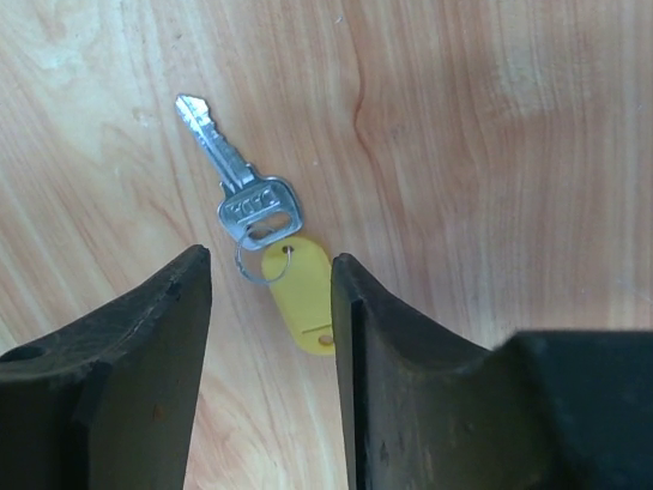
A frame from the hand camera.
How big is the sideways gap from the hand to the yellow plastic tag, and which way? Roughly is fine. right: 9 mm
how much to nudge the hand left or right for the silver key
Roughly is fine. left: 6 mm
From this vantage point, how far off is the silver key? Roughly is fine. approximately 158 mm
